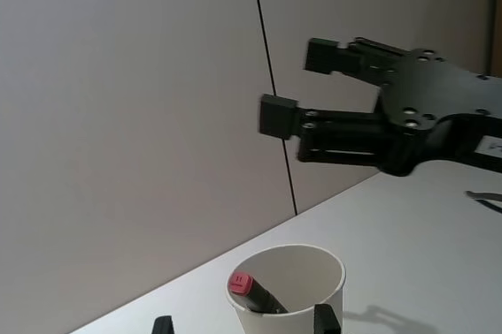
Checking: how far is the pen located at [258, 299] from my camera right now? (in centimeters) Approximately 21.9 centimeters.
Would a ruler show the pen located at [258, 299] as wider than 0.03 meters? nope
